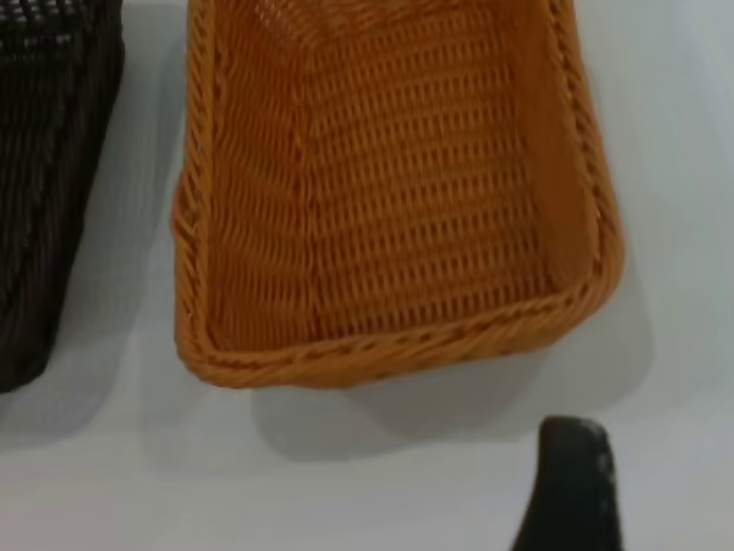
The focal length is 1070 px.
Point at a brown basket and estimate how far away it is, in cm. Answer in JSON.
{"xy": [391, 118], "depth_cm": 60.4}
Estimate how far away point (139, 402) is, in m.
0.55
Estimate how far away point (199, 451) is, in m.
0.53
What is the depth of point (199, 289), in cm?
47.7
